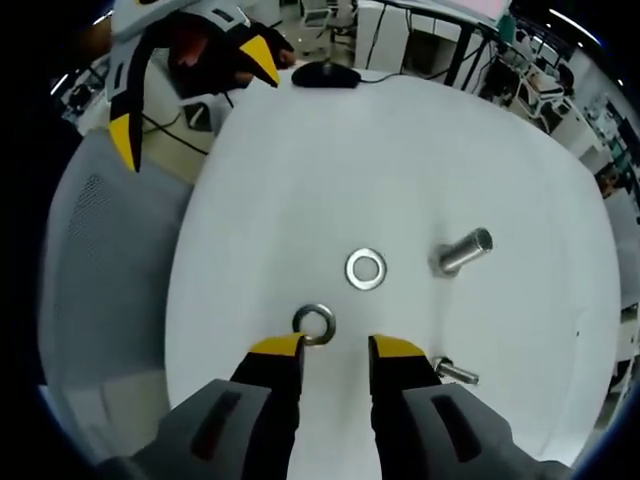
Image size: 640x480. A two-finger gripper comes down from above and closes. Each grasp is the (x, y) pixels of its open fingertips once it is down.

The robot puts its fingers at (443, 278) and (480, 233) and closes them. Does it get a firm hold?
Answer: Yes

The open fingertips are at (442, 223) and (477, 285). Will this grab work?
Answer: Yes

